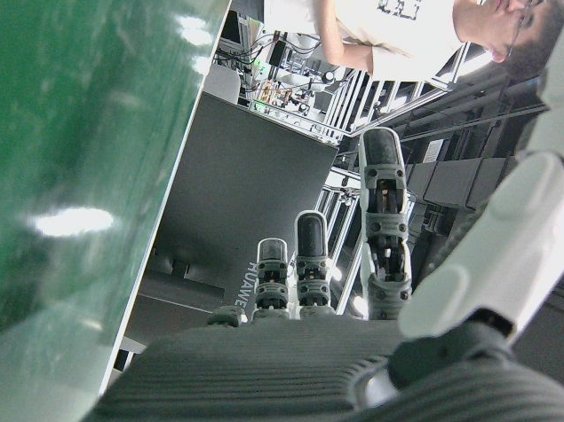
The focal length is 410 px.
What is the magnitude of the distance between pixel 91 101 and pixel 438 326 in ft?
0.288

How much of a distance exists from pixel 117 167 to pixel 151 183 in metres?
0.069

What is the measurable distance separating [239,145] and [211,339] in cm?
47.0

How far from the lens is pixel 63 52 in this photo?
0.246 feet

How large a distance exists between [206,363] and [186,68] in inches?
5.56

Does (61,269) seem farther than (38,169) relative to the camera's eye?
Yes

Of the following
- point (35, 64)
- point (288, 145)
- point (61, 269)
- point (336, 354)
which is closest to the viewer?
point (35, 64)

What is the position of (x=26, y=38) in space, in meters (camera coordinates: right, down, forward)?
(-0.039, -0.027, 0.063)

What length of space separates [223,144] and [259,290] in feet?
1.201

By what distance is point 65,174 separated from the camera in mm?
94

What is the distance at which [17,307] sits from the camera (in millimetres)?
92

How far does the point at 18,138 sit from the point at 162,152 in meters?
0.134

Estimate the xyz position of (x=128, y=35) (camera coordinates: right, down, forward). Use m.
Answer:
(-0.038, -0.043, 0.102)

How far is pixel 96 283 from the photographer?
15.3 centimetres

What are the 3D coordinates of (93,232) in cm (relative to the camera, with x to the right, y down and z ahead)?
(-5.9, 0.7, 13.0)

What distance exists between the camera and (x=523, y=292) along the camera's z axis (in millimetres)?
71

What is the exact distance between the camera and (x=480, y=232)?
0.076 m

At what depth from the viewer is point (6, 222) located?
0.075m

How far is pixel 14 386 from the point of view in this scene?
0.345 feet

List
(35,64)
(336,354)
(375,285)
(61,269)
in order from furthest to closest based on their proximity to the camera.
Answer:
(375,285) > (61,269) > (336,354) > (35,64)

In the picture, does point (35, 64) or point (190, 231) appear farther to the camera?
point (190, 231)

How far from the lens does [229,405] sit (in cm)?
7.4

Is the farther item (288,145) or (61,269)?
(288,145)
